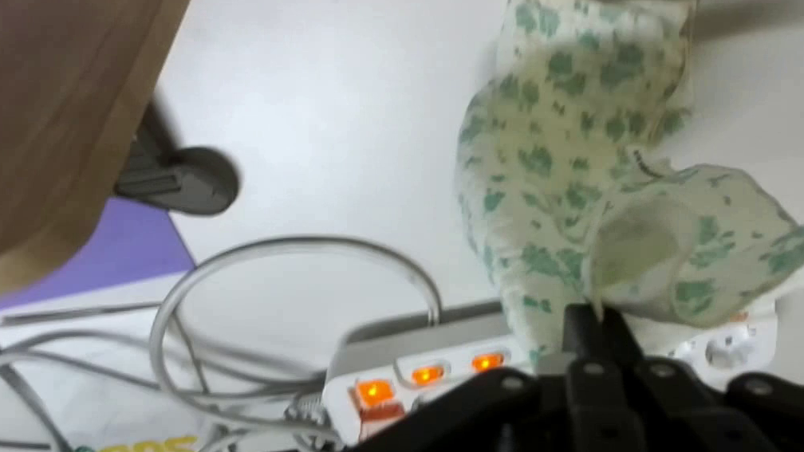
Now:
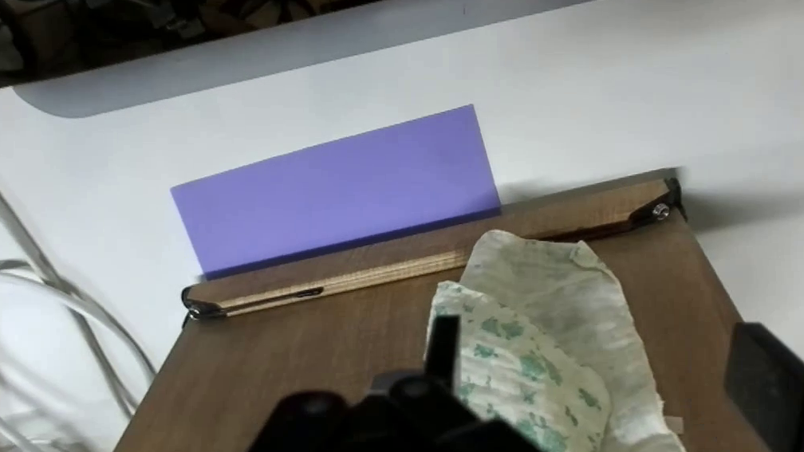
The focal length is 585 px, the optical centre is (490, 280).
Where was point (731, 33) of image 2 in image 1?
out of view
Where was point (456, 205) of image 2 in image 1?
out of view
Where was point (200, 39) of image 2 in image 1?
out of view
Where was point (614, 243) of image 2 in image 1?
out of view
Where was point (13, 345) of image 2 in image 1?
out of view
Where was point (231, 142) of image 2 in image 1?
out of view
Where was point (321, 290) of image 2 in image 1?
out of view
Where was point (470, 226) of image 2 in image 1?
out of view
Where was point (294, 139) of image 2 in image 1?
out of view
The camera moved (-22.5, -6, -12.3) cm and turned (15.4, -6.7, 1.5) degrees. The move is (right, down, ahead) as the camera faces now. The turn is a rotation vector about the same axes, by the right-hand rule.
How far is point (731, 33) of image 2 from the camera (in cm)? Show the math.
Same point in image 1: out of view, so can't triangulate
Depth ≈ 43.2 cm
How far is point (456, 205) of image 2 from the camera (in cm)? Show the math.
Same point in image 1: out of view, so can't triangulate
Depth ≈ 47.8 cm
